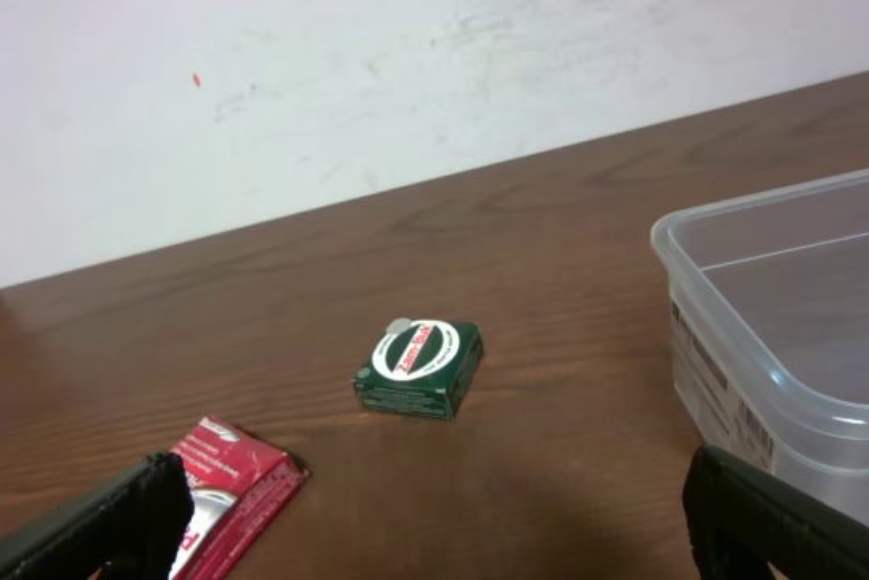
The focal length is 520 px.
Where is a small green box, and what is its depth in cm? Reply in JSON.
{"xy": [414, 376], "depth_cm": 31.1}
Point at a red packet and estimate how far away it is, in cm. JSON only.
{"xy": [247, 477], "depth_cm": 26.9}
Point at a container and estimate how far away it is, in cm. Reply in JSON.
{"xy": [800, 260], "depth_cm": 27.8}
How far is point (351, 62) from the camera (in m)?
0.53
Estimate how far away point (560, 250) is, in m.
0.43
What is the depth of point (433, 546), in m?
0.25
